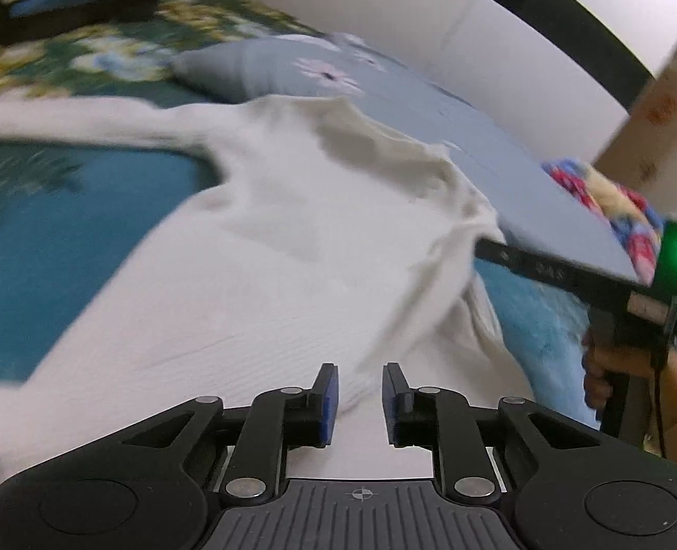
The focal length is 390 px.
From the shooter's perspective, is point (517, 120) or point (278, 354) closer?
point (278, 354)

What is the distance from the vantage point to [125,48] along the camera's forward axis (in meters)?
0.457

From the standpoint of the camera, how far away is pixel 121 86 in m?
0.370

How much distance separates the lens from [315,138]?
0.433 m

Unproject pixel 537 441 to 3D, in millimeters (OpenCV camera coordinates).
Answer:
(41, 35, 68)

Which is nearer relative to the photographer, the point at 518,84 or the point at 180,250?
the point at 180,250

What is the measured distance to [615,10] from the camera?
1198 mm

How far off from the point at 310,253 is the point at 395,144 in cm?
23.0

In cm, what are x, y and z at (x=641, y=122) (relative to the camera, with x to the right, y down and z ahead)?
(268.8, -141.3, 247.9)

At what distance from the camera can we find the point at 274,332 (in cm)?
20.8

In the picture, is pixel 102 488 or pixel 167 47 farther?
pixel 167 47

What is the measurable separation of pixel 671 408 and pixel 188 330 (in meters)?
0.318

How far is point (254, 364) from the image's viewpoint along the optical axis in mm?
184

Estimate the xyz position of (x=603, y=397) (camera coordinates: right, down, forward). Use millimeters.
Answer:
(197, 91, 228)

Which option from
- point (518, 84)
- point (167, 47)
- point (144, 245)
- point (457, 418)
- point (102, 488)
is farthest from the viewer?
point (518, 84)

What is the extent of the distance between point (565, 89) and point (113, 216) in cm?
203.3

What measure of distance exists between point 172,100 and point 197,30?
0.446 metres

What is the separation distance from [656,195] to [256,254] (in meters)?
3.304

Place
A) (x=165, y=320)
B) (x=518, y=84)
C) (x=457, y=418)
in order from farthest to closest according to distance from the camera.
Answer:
(x=518, y=84) > (x=165, y=320) > (x=457, y=418)

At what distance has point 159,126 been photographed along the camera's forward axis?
307mm

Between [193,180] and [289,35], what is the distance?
545 millimetres

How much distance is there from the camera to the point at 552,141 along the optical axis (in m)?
1.703

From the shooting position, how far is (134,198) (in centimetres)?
24.6
